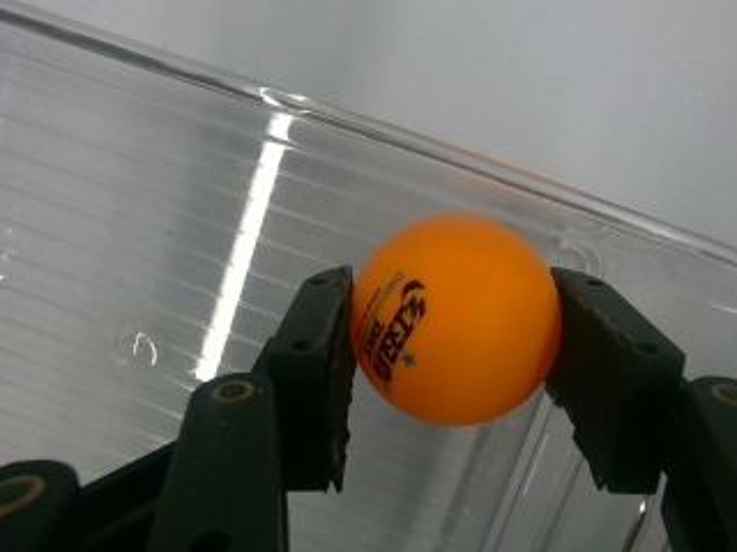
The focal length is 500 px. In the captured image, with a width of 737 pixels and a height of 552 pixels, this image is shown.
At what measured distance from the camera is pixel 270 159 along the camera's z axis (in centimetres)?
15.7

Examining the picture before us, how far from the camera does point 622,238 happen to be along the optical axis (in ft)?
0.471

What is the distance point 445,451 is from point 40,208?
0.155 meters

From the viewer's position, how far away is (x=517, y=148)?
0.145 metres

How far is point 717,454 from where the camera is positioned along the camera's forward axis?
5.4 centimetres

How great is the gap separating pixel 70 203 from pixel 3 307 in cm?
4.5

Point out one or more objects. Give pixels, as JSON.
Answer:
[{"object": "clear plastic tray", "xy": [93, 231]}]

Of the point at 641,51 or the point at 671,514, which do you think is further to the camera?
the point at 641,51

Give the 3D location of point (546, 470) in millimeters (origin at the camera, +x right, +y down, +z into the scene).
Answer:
(58, 63, 157)

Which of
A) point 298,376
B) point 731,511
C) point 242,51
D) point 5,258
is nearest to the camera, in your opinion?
point 731,511

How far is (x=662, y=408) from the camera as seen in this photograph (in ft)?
0.217

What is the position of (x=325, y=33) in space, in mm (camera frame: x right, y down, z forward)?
(-13, -73, 151)

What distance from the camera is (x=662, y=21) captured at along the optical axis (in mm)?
134

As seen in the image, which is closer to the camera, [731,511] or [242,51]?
[731,511]

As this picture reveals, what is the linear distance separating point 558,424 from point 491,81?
108 mm

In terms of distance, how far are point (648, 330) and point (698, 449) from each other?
2.0 cm

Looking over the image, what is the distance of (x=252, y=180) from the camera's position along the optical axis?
0.159 metres

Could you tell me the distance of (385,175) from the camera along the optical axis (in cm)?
15.2
